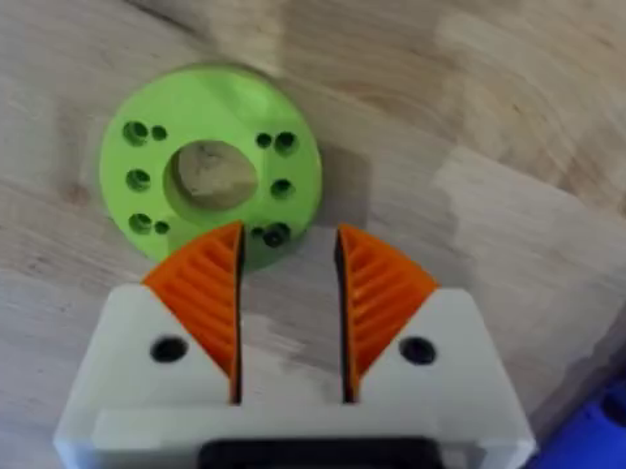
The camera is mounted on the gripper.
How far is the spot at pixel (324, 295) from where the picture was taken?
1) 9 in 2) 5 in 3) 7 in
1) 9 in

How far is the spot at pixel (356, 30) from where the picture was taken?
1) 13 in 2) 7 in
2) 7 in

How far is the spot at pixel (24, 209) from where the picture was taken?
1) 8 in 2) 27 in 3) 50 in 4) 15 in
1) 8 in

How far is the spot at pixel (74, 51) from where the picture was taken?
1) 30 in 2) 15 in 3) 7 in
3) 7 in

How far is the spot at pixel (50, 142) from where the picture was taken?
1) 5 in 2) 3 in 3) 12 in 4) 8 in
4) 8 in

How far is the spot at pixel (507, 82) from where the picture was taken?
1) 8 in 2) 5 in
1) 8 in

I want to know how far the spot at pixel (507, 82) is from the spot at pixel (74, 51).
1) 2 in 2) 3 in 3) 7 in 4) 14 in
3) 7 in

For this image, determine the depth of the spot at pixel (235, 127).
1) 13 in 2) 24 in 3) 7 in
3) 7 in

